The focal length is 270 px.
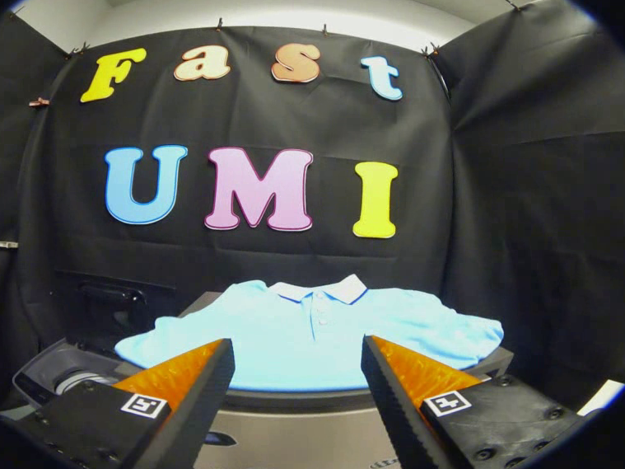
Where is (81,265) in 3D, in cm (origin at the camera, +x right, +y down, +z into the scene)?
(-95.8, 16.0, 81.4)

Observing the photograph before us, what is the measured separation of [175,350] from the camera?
21.8 cm

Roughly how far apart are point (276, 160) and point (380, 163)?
1.336 feet

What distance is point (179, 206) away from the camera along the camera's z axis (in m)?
0.904

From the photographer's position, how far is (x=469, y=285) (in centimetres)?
93.7

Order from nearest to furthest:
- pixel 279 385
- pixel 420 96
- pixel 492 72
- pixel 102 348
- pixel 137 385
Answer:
pixel 137 385 < pixel 279 385 < pixel 102 348 < pixel 492 72 < pixel 420 96

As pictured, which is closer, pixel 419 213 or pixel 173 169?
pixel 173 169

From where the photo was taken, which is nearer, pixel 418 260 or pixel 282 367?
pixel 282 367

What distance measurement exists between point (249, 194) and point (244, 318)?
710 millimetres

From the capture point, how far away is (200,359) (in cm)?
11.2

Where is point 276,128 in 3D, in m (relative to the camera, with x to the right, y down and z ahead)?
(-0.135, -0.463, 0.954)

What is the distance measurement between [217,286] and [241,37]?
1269 mm

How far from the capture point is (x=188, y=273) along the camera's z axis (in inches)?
36.29

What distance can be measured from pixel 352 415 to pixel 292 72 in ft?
4.073

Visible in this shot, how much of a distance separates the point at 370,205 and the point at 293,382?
90.4 cm

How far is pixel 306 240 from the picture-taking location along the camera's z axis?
39.43 inches

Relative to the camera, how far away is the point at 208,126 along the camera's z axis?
2.967 feet

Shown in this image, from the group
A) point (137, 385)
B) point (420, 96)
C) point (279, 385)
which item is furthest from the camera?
point (420, 96)

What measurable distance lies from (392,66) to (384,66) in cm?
4.8

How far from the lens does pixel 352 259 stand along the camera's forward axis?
3.375 feet

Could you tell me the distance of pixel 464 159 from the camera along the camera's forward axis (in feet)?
3.121

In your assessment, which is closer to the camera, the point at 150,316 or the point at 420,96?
the point at 150,316

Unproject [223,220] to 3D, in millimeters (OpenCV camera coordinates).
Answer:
(-322, -57, 942)
